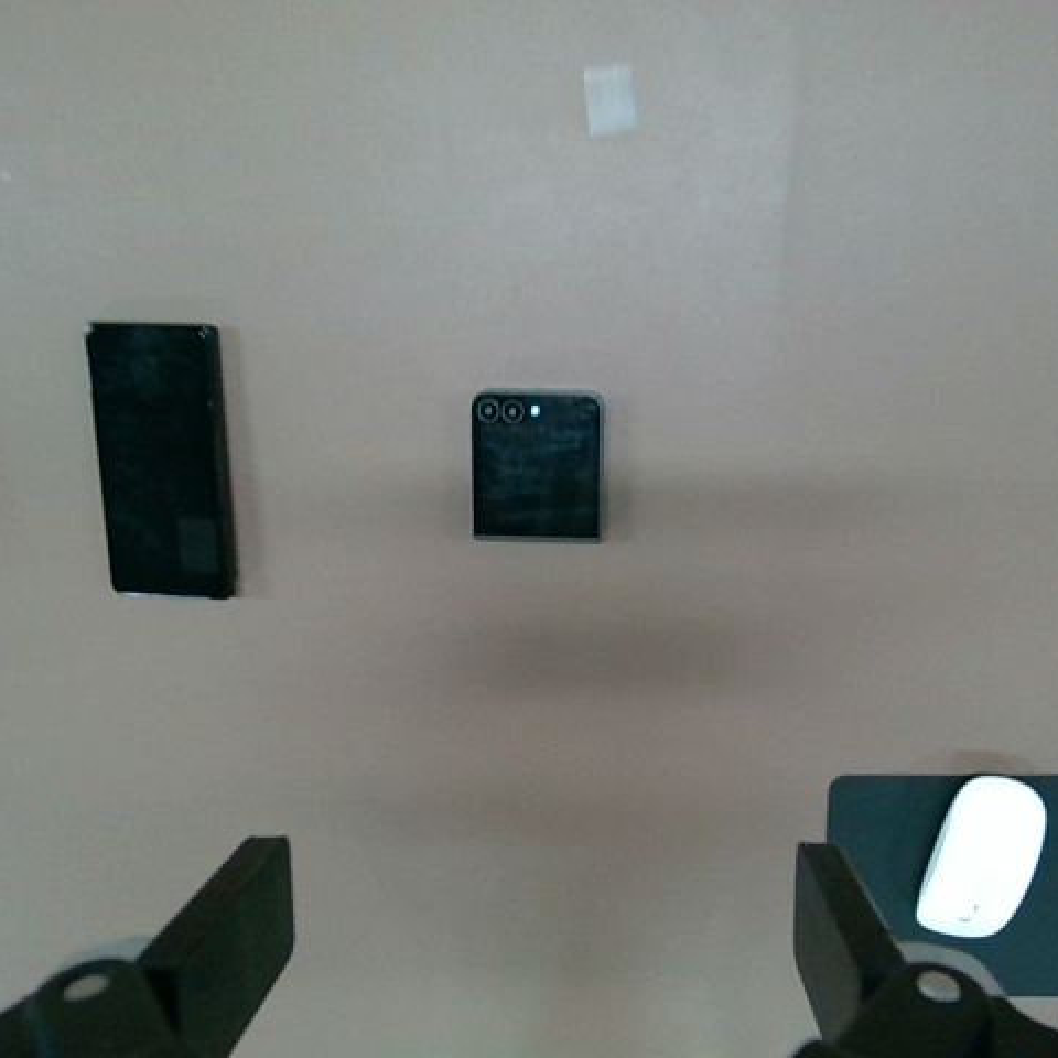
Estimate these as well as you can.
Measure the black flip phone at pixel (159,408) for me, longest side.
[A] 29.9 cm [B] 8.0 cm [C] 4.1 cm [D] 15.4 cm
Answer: [D]
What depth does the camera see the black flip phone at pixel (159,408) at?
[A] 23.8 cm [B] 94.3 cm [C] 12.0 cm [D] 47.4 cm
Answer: [D]
